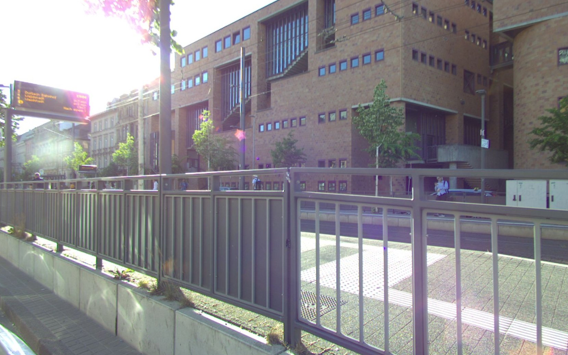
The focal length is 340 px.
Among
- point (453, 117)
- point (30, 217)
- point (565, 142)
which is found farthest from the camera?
point (453, 117)

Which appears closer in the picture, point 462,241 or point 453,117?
point 462,241

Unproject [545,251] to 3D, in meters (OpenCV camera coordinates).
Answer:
(5.64, 1.54, 7.21)

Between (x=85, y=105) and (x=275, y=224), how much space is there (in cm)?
718

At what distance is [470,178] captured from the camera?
31754mm

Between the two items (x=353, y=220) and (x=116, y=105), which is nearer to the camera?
(x=353, y=220)

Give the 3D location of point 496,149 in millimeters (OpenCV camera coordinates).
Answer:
(23215, -3003, 36866)

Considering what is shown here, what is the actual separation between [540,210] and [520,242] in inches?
160

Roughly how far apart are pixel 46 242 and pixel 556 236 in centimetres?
1136

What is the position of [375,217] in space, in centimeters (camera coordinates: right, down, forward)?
(331, 140, 1220)

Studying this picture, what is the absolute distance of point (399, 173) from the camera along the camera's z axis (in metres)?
24.1

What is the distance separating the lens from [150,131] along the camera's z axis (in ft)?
184

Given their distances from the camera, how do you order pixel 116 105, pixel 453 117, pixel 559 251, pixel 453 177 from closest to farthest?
1. pixel 559 251
2. pixel 453 177
3. pixel 453 117
4. pixel 116 105

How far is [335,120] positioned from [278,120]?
24.4 ft

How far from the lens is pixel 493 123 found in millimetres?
37236

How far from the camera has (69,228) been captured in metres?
4.40

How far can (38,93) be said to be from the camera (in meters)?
8.54

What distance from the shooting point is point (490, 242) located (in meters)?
8.30

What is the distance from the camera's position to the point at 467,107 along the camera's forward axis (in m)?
33.1

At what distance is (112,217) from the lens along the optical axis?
350 centimetres

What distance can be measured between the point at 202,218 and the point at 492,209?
1205 cm

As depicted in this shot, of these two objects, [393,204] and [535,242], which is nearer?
[535,242]

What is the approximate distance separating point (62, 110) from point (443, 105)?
30052mm
